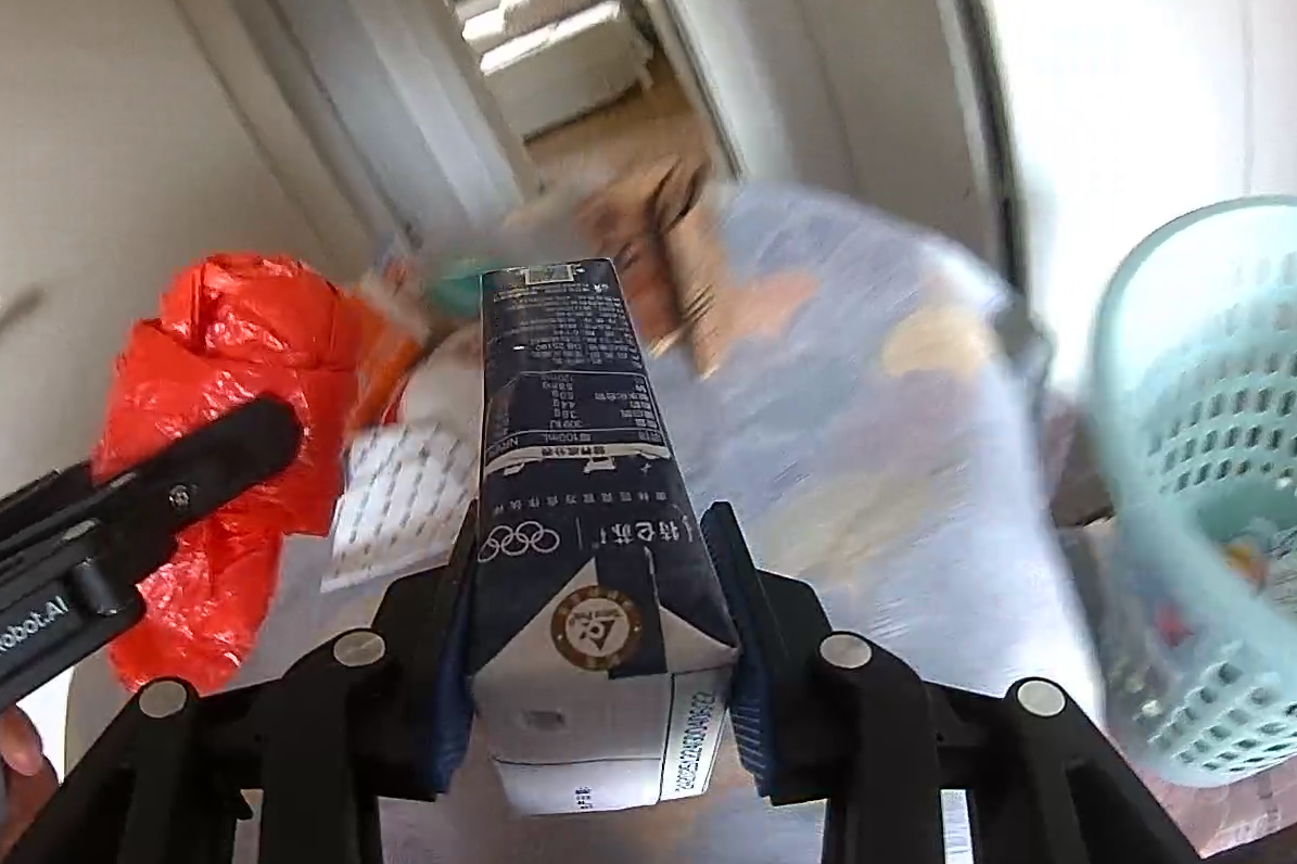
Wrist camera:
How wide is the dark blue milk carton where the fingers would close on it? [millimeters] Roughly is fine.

35 millimetres

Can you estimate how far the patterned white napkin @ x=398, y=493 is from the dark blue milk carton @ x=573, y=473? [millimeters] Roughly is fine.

205 millimetres

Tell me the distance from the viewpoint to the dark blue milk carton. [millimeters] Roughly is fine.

112 millimetres

